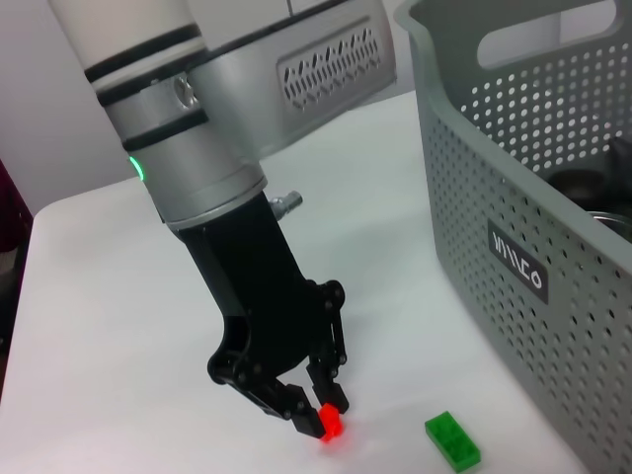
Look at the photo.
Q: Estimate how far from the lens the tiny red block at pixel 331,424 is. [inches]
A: 13.9
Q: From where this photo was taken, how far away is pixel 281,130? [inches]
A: 9.8
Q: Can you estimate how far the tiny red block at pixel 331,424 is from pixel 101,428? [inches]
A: 6.3
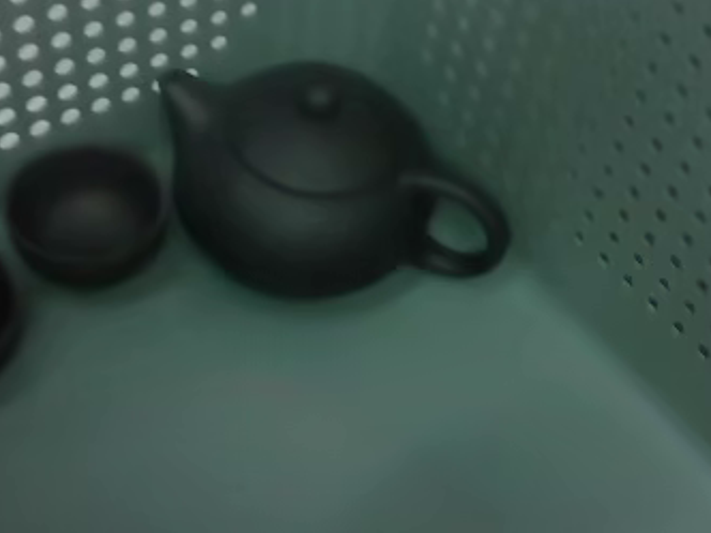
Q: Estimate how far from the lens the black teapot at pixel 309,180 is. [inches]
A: 14.7
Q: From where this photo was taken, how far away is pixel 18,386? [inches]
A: 14.7
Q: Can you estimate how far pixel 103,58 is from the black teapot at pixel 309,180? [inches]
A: 2.8
